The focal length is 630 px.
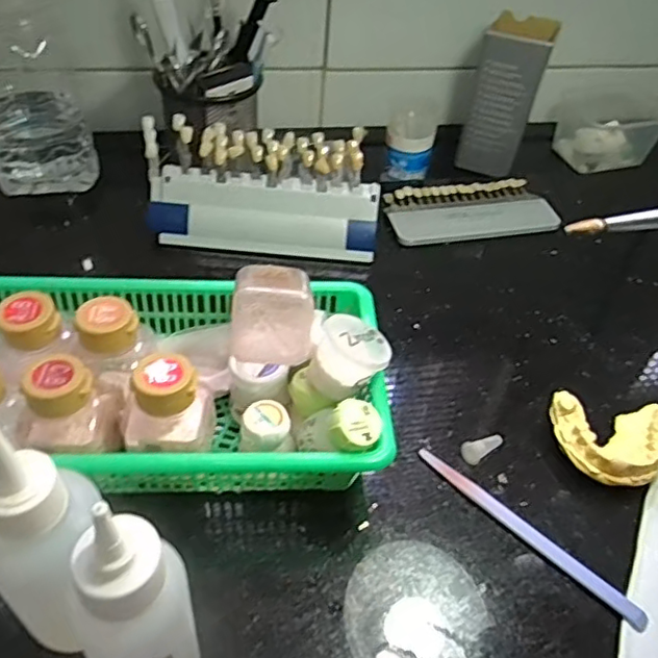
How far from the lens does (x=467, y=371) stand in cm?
42.0

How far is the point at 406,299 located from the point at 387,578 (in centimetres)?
21.0

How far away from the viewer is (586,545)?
0.339m

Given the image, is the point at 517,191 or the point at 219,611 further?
the point at 517,191

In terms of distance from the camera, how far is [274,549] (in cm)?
32.7

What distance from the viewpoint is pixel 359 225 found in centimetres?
48.3

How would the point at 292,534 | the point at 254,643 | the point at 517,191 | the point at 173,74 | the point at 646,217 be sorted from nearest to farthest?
1. the point at 646,217
2. the point at 254,643
3. the point at 292,534
4. the point at 173,74
5. the point at 517,191

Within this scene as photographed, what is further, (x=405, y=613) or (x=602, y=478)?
(x=602, y=478)

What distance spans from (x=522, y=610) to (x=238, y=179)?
13.67 inches

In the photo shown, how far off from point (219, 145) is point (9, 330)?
22.2 cm

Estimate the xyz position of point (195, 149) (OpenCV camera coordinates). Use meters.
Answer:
(-0.102, -0.136, 0.475)

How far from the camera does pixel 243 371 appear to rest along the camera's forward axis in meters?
0.338

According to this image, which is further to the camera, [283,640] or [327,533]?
[327,533]

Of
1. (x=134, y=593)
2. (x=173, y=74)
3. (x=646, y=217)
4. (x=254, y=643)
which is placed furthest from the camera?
(x=173, y=74)

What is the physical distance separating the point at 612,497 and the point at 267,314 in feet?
0.740

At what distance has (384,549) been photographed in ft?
1.086

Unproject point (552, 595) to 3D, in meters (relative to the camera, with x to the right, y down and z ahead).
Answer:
(0.114, 0.136, 0.321)

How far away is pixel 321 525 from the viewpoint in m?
0.337

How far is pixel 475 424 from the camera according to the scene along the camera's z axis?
0.388m

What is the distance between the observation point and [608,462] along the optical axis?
353 millimetres

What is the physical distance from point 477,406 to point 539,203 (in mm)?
233

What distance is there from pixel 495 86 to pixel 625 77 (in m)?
0.223

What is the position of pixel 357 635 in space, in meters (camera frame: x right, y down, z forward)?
(0.014, 0.146, 0.298)
